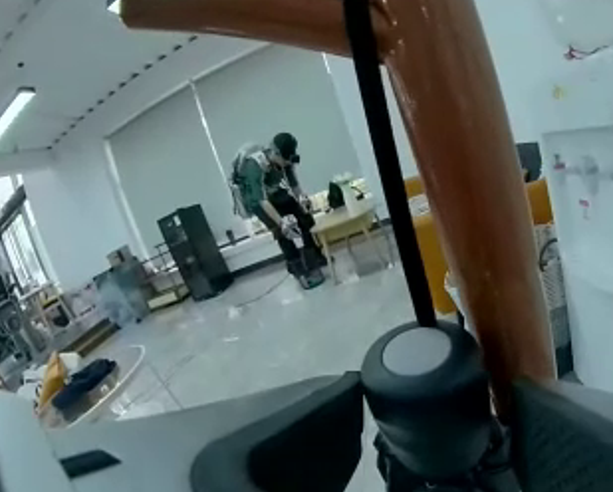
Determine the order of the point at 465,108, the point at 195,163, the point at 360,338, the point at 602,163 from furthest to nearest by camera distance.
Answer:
the point at 195,163 → the point at 360,338 → the point at 602,163 → the point at 465,108

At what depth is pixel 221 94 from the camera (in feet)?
11.967

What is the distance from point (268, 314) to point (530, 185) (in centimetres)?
216.4

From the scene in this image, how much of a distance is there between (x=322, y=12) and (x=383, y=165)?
2.10 inches

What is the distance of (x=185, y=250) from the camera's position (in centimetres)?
369.5

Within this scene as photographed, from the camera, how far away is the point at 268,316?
2.491m

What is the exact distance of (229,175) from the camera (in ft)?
12.866

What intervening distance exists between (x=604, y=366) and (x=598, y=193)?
0.436 m

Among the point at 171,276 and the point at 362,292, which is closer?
the point at 362,292

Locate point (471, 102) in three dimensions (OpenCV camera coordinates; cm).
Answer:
(4.2, -4.0, 6.7)

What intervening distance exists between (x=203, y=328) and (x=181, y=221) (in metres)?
1.310

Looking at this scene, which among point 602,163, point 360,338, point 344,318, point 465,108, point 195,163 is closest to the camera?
point 465,108

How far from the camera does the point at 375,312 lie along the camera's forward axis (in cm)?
175.1

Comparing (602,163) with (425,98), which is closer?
(425,98)

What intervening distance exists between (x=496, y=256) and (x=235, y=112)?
13.307 feet

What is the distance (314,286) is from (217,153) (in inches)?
88.73

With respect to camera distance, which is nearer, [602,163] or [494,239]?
[494,239]

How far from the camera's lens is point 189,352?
2.500 metres

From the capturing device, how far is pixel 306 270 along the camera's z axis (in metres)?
2.827

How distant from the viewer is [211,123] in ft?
12.400

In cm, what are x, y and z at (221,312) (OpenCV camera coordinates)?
(-84.9, 63.9, 309.4)

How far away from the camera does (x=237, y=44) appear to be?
3.387 m

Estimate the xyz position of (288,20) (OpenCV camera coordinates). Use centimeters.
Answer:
(-1.0, -6.2, 7.6)
